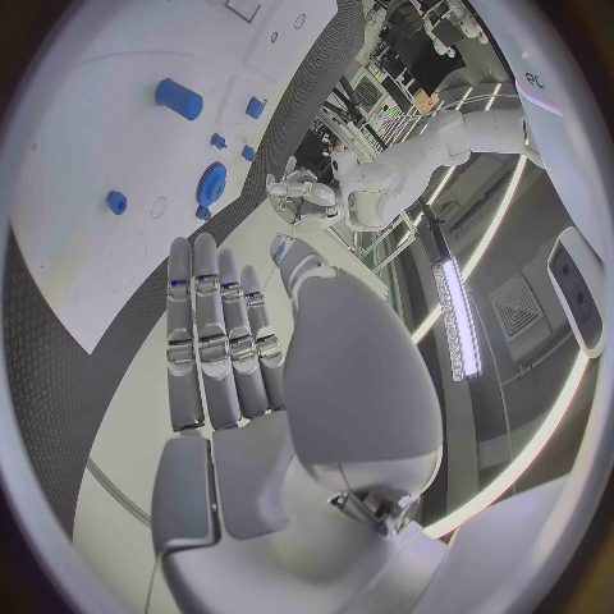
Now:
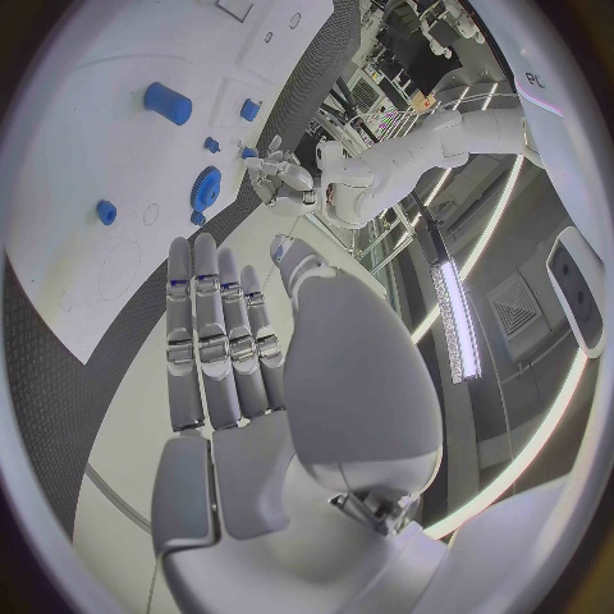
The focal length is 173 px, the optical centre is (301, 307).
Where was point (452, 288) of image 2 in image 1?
[453, 286]
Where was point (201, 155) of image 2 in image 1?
[208, 151]
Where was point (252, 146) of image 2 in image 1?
[256, 143]
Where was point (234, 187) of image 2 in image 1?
[239, 183]
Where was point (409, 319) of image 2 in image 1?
[411, 319]
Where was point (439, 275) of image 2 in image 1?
[440, 273]
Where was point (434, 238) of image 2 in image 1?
[436, 237]
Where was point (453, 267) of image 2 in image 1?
[454, 266]
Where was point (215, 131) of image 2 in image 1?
[222, 127]
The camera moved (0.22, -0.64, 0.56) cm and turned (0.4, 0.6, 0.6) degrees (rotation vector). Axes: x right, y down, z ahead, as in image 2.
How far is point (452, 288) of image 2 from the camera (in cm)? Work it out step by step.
Match in image 1: (453, 286)
Lens distortion: too large to triangulate
Estimated depth ≈ 50.1 cm
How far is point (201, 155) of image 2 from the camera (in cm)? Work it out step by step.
Match in image 1: (208, 151)
Lens distortion: too large to triangulate
Estimated depth ≈ 17.3 cm
